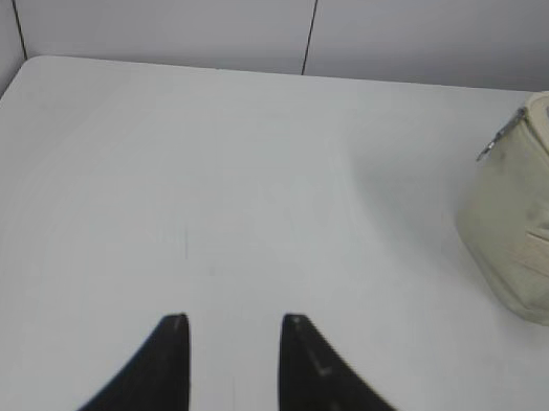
Would the hand remain short of the bag at (517, 235) following a 0.2 metres forward move along its axis? (yes/no) Yes.
For the bag at (517, 235), what's the left/right correction for the gripper in m? 0.223 right
